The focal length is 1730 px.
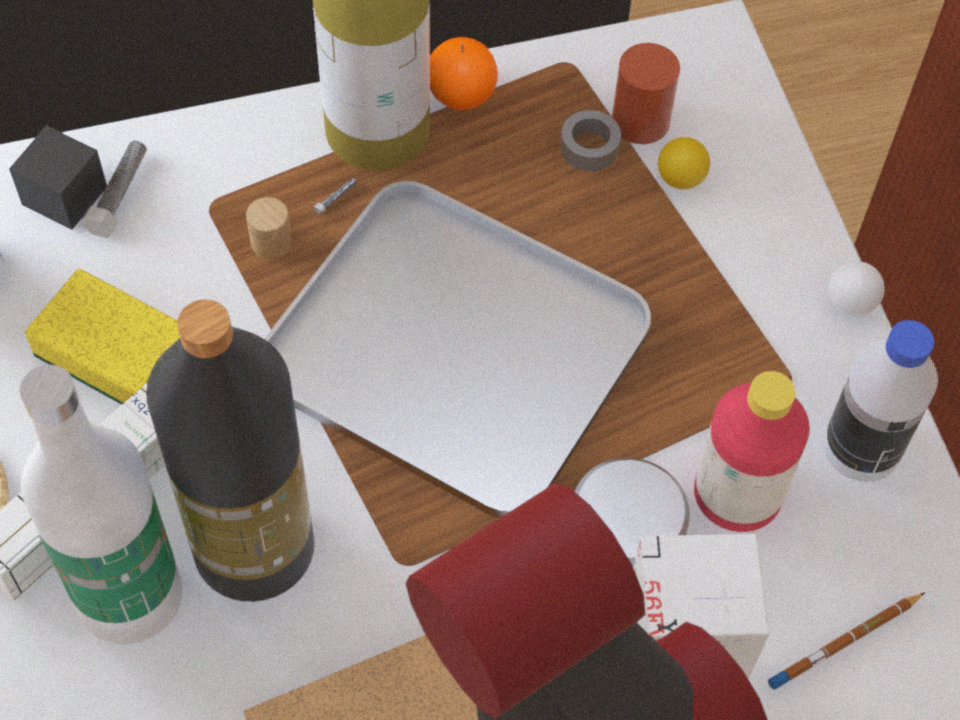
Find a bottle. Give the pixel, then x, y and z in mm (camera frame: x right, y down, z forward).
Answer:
(751, 453), at (184, 63, 1172)

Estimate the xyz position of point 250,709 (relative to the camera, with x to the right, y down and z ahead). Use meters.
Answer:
(-0.155, 0.237, 1.170)

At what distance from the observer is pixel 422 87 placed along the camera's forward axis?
136.7 cm

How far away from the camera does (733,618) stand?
40.53 inches

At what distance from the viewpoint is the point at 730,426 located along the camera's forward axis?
1.177 m

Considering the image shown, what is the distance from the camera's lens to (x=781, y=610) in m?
1.237

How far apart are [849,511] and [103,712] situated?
21.87 inches

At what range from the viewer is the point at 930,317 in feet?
5.976

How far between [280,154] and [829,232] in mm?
455

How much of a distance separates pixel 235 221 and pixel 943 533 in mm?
602

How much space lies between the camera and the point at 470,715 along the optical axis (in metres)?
1.171

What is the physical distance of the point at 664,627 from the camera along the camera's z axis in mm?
1026

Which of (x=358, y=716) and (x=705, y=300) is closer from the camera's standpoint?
(x=358, y=716)

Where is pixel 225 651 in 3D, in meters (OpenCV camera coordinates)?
(-0.179, 0.205, 1.213)

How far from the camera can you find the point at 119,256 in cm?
137.7

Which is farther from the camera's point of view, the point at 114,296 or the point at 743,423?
the point at 114,296

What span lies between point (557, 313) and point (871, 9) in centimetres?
120.4

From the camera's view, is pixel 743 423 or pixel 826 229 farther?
pixel 826 229

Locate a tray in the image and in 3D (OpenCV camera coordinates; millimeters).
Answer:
(458, 346), at (-17, -10, 1337)
